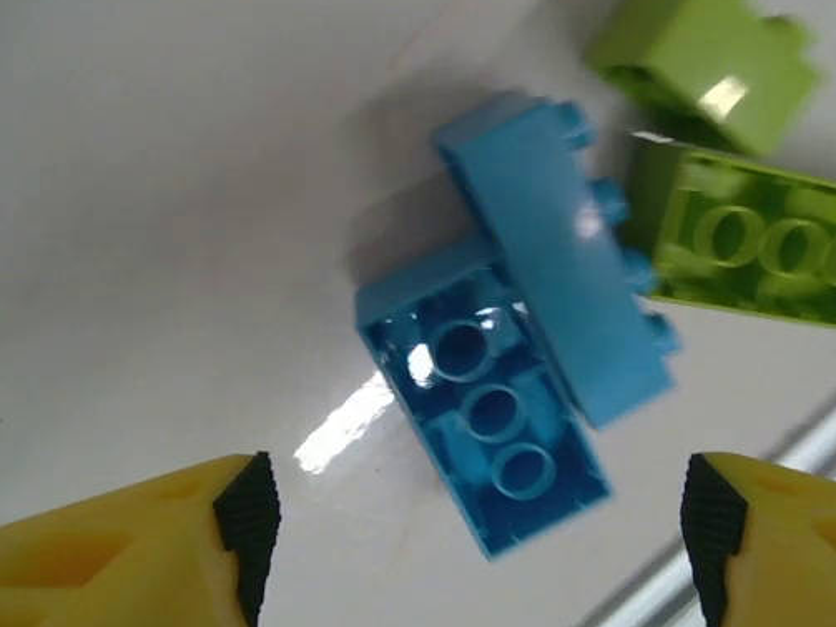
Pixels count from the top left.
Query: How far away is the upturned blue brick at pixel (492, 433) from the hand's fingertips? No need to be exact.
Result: 4 cm
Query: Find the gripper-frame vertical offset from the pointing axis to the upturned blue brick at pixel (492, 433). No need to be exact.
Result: down by 2 cm
